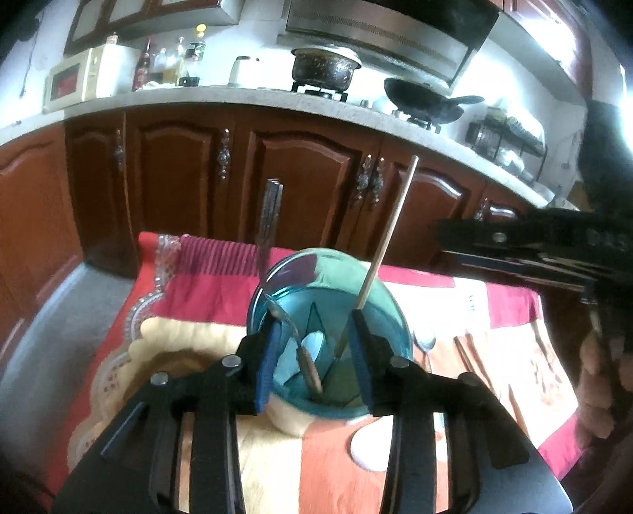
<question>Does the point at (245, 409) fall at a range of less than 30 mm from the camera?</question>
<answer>No.</answer>
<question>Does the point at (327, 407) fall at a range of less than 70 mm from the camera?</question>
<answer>No.</answer>
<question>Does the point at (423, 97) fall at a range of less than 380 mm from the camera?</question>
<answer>No.</answer>
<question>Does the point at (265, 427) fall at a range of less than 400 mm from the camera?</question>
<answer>Yes.</answer>
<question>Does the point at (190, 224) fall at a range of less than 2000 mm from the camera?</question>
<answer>Yes.</answer>
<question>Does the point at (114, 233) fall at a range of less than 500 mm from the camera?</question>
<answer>No.</answer>
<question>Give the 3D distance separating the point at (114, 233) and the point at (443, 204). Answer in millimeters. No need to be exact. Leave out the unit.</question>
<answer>1207</answer>
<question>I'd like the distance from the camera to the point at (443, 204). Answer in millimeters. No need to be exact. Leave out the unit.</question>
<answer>685</answer>
